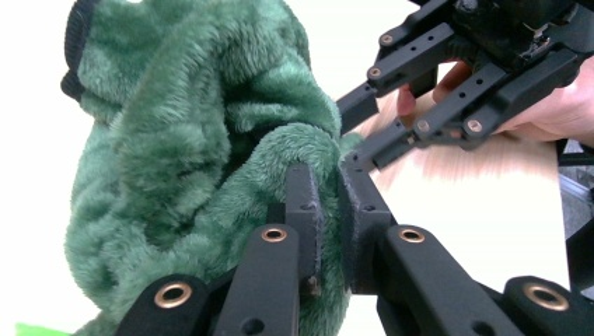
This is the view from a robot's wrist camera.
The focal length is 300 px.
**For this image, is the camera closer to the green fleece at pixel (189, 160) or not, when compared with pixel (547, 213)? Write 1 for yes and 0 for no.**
1

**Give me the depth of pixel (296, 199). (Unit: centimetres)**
8

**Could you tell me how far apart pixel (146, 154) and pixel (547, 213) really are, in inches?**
10

